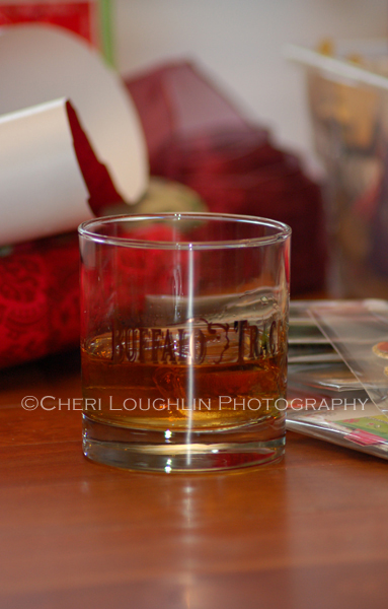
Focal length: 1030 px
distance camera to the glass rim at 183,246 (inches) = 15.2
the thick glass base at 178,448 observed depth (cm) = 39.2
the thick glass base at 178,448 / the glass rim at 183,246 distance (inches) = 3.0
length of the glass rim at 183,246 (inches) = 3.3
